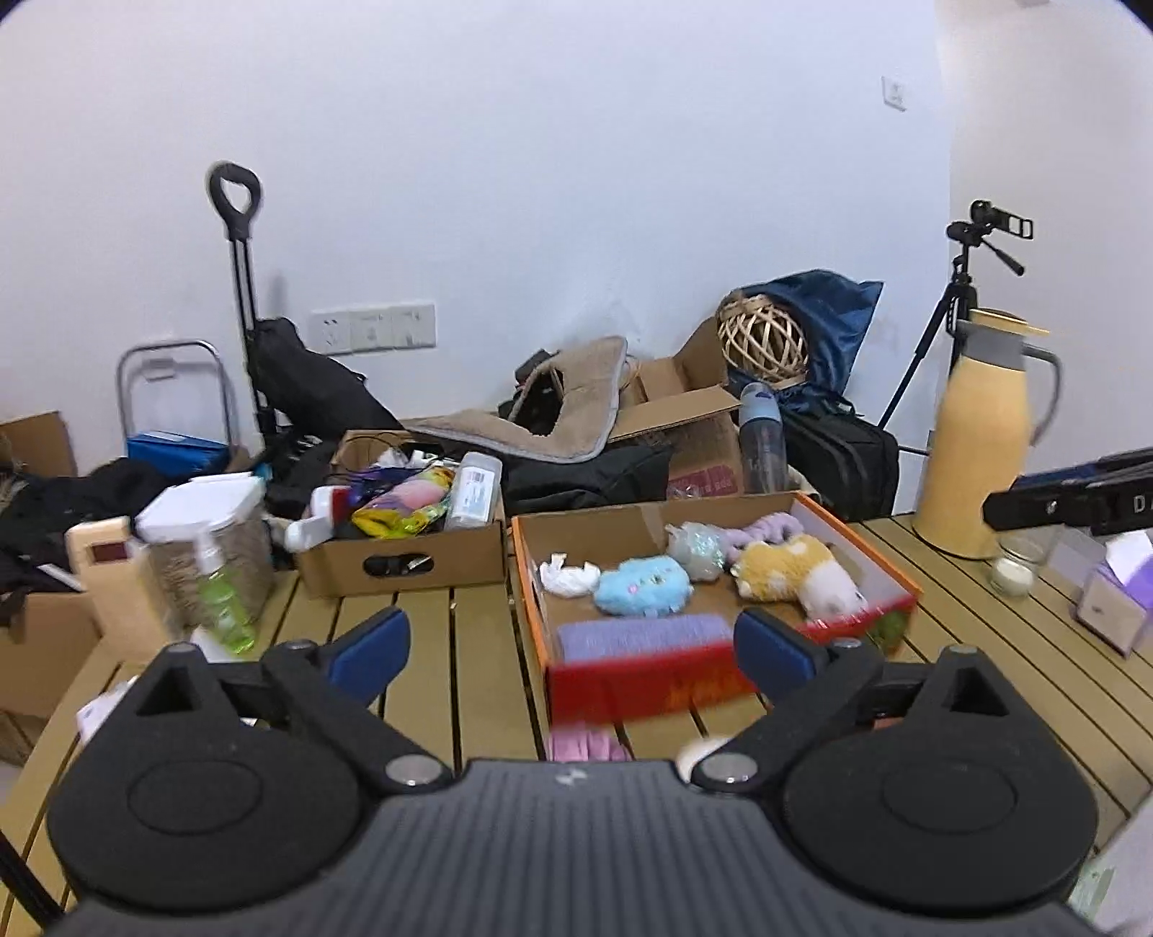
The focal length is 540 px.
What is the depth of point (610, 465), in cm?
63.6
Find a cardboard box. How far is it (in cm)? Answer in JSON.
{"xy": [454, 558], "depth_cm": 51.8}
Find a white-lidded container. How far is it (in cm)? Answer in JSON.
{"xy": [222, 505], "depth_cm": 42.8}
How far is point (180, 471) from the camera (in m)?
0.845
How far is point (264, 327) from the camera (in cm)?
74.8
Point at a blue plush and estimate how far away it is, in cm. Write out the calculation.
Pixel: (650, 587)
Edge pixels: (593, 594), (690, 581)
Span in the image = sqrt((690 - 593)**2 + (594 - 581)**2) = 98 px
Actual span ~ 8.9 cm
Depth = focal length * actual span / span in the image = 540 * 8.9 / 98 = 49.0 cm
